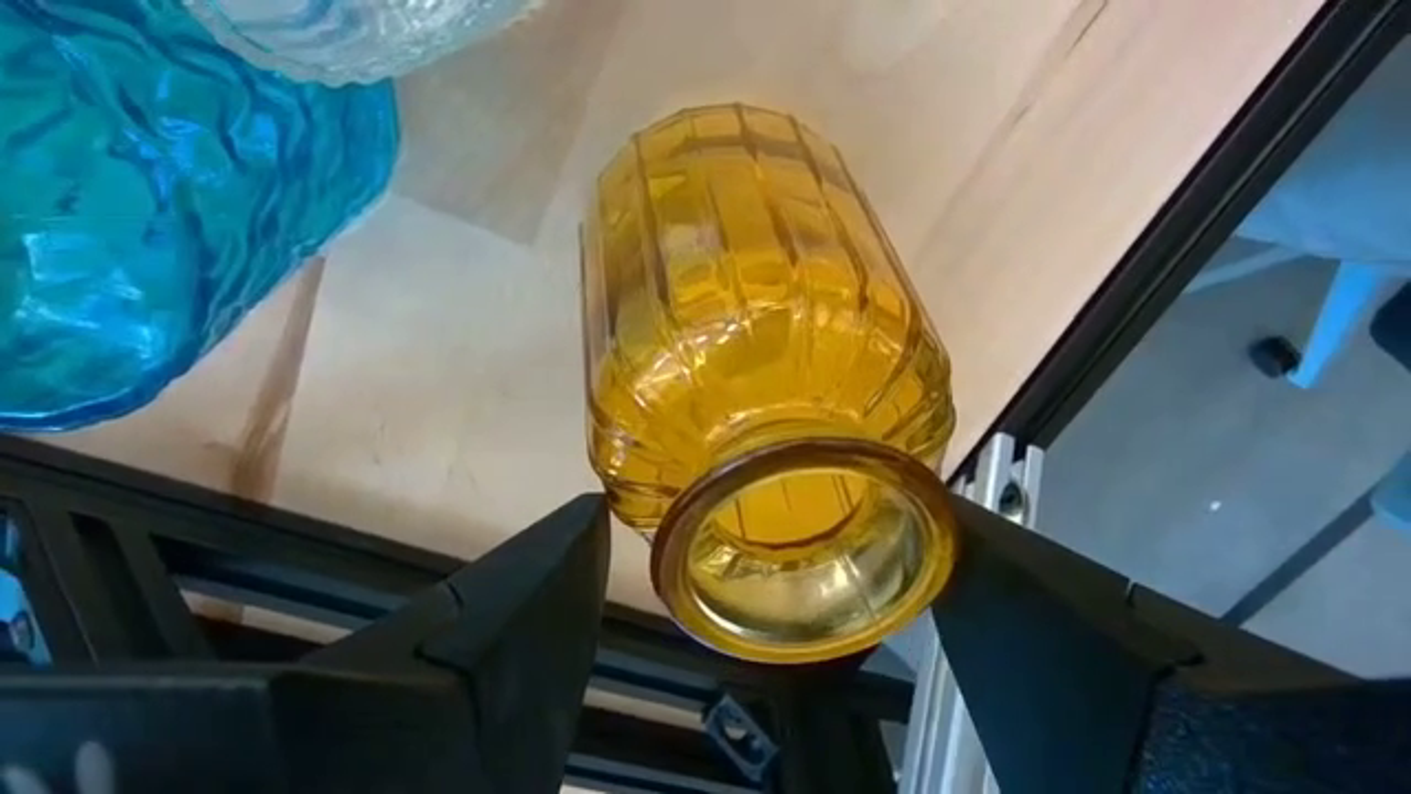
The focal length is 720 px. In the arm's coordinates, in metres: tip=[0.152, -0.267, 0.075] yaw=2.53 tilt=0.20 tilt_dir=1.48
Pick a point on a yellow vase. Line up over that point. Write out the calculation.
Yellow vase: at (772, 417)
Going straight down, the gripper lands at: (775, 527)
Error right in the image ≈ -0.001 m
Error up in the image ≈ 0.021 m
Image right, in the arm's axes = (cos(yaw), sin(yaw)) = (cos(2.53), sin(2.53)) = (-0.819, 0.574)
Image up, in the arm's axes = (-sin(yaw), cos(yaw)) = (-0.574, -0.819)
Move = error right × image right + error up × image up = -0.001 × (-0.819, 0.574) + 0.021 × (-0.574, -0.819) = (-0.011, -0.018) m
New position = tip + move = (0.152, -0.267) + (-0.011, -0.018) = (0.141, -0.285) m
Distance to move = √((-0.011)² + (-0.018)²) = 0.021 m
Lined up before moving (within 0.02 m)? 0.021 ≥ 0.02, so no
